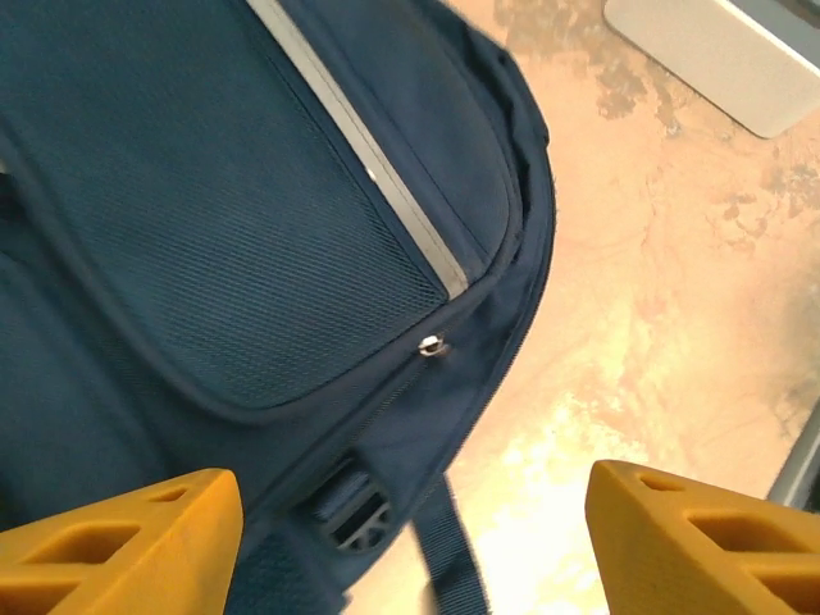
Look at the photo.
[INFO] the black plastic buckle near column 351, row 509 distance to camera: 19.7 cm
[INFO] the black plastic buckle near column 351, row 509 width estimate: 3.4 cm
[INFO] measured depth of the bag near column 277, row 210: 17.3 cm
